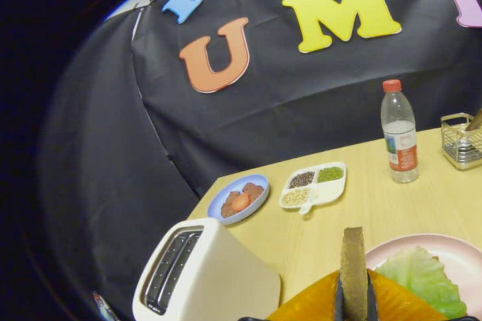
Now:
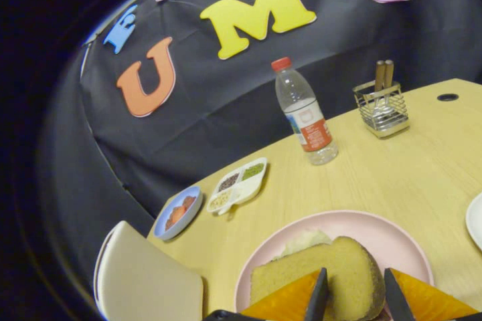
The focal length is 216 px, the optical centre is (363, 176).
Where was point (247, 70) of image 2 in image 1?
[326, 68]
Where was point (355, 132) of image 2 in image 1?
[435, 158]
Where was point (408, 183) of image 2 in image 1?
out of view
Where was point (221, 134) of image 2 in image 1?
[290, 127]
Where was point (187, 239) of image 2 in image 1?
[253, 228]
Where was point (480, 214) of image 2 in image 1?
out of view
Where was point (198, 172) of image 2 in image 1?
[257, 157]
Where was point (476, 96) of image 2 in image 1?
out of view
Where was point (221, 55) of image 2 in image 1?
[302, 48]
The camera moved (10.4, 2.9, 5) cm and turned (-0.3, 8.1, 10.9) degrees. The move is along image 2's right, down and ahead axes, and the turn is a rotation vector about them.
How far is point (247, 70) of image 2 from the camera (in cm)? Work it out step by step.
Match in image 1: (326, 68)
Lens distortion: too large to triangulate
Depth: about 56.1 cm
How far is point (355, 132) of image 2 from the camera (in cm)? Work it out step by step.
Match in image 1: (435, 158)
Lens distortion: too large to triangulate
Depth: about 50.2 cm
